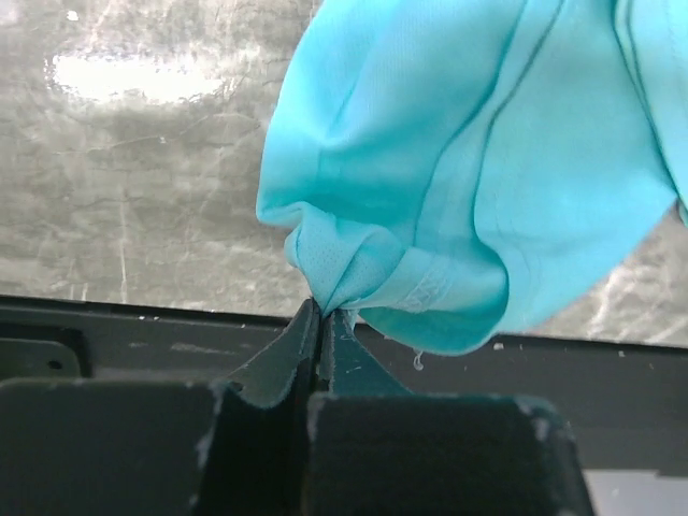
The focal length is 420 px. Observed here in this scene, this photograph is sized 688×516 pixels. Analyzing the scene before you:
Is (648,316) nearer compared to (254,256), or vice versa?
(254,256)

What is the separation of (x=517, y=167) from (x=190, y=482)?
162 millimetres

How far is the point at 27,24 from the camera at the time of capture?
0.433 feet

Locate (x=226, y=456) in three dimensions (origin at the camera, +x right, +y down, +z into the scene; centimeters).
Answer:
(-1.1, 1.9, 4.0)

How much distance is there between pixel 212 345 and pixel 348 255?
0.345 feet

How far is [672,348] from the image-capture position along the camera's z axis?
24.7 cm

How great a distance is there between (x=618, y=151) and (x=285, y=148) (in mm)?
131

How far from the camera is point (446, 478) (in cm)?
2.9

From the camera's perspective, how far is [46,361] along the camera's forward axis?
0.199m

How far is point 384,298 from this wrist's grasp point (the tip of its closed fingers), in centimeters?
2.2

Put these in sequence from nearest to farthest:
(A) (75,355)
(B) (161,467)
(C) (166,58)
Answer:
1. (B) (161,467)
2. (C) (166,58)
3. (A) (75,355)

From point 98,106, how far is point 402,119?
108mm

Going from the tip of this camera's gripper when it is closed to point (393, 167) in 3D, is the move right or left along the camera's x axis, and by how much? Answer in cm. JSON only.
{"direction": "right", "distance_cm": 2.5}

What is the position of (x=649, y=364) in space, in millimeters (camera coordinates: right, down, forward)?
(185, 63, 250)

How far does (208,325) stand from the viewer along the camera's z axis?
0.203 meters

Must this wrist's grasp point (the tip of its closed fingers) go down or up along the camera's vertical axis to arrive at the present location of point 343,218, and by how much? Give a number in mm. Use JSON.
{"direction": "up", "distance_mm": 34}

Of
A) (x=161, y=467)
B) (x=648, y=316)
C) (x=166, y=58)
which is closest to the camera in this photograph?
(x=161, y=467)

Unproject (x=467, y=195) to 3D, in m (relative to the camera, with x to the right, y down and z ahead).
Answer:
(0.049, -0.026, 0.165)

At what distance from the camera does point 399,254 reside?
0.518 feet

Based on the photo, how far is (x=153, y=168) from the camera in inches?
6.33

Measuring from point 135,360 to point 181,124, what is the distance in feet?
0.410

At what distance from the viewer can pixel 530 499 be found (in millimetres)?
29

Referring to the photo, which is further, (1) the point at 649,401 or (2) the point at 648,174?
(1) the point at 649,401

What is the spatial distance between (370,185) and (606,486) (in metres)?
0.327

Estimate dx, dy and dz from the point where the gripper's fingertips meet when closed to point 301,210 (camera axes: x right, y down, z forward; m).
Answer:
(-0.009, -0.036, 0.005)

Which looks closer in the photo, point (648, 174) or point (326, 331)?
point (326, 331)

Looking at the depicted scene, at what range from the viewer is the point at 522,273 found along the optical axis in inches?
6.82
